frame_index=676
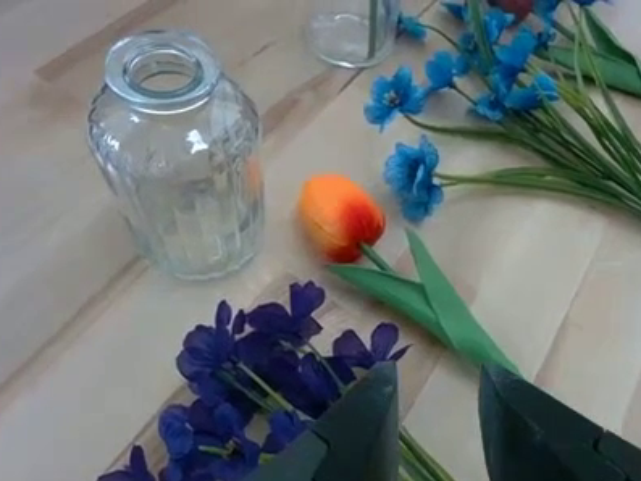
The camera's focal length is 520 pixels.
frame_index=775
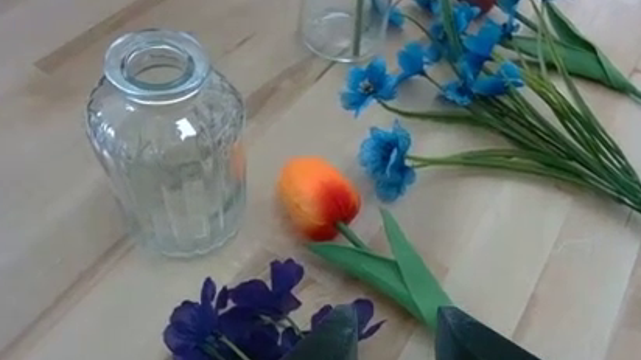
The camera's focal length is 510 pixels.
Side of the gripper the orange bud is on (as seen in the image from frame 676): left
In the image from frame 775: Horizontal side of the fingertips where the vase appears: left
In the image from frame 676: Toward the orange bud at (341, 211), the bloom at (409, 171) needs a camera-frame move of 1.2 in left, 1.0 in down and 1.0 in back.
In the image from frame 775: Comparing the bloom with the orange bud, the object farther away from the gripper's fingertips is the bloom.
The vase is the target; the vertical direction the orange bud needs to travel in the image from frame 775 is up.
